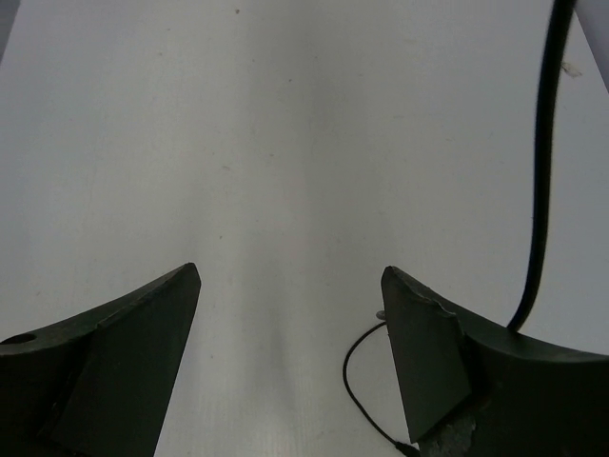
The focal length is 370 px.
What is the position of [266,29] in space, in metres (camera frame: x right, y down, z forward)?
(-0.042, -0.228, 0.411)

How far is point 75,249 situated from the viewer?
288mm

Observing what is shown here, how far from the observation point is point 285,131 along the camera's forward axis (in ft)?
1.20

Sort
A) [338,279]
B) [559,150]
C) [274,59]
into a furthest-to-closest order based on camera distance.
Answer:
[559,150] > [274,59] > [338,279]

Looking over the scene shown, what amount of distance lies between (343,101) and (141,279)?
267mm

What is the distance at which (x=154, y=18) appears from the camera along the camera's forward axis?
15.15 inches

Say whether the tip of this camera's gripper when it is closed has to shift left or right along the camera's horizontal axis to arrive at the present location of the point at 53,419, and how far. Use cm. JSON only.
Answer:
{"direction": "left", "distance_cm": 3.8}

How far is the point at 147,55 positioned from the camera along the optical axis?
0.37 metres

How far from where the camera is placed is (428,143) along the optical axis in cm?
39.9

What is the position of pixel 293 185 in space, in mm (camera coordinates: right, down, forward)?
(-10, -46, 348)

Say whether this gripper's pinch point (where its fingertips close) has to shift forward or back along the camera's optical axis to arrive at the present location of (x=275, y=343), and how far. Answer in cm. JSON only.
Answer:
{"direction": "forward", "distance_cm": 14.5}

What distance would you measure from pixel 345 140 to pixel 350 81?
0.08 m

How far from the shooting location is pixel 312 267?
323mm

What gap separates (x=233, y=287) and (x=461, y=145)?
290 mm

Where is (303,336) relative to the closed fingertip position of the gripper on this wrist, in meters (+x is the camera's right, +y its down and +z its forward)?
(0.005, 0.066, 0.151)

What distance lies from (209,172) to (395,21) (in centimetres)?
31.5

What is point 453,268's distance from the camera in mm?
350

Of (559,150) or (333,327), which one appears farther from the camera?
(559,150)

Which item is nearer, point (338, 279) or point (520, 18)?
point (338, 279)

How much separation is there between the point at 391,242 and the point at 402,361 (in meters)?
0.23

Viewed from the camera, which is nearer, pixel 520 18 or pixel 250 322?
pixel 250 322

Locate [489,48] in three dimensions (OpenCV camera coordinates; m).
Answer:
(0.240, -0.242, 0.479)

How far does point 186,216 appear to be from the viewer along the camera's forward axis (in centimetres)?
31.6

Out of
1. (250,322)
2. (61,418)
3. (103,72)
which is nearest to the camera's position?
(61,418)

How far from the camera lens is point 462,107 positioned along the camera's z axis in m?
0.43

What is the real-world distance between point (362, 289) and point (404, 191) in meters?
0.11

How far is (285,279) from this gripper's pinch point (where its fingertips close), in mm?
167
